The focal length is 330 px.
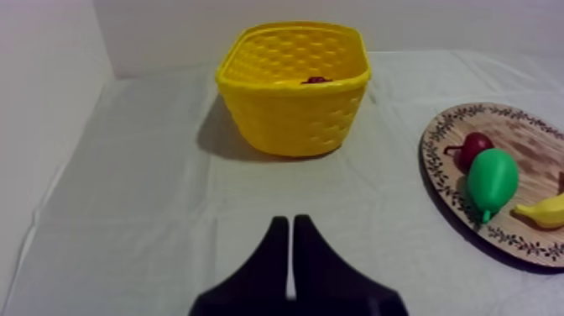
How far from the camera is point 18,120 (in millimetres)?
347

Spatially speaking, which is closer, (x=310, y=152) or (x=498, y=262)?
(x=498, y=262)

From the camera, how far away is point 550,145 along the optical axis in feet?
1.308

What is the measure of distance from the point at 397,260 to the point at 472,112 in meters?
0.318

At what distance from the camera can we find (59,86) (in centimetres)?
45.2

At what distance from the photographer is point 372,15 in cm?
62.8

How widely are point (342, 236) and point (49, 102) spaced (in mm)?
487

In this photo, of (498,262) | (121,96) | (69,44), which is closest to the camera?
(498,262)

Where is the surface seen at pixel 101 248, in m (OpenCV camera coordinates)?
(-0.214, 0.105, 0.333)

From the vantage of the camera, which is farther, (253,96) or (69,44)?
(69,44)

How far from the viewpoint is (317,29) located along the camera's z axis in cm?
51.7

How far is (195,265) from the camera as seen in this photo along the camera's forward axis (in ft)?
1.036

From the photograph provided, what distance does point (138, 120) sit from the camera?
0.535 meters

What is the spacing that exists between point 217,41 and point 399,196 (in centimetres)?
48.9

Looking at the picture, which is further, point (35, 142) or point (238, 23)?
point (238, 23)

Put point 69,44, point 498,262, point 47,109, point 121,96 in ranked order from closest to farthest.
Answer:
point 498,262 < point 47,109 < point 69,44 < point 121,96

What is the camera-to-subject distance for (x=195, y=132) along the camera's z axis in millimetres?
491

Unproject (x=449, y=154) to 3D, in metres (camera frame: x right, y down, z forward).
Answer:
(0.228, -0.008, 0.400)

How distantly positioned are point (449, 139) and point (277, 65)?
0.315m

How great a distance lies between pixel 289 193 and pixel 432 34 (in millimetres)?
547

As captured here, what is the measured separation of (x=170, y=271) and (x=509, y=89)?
0.685 meters

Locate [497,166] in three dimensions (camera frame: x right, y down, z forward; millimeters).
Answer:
(241, 7, 305)

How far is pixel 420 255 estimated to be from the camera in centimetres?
30.4
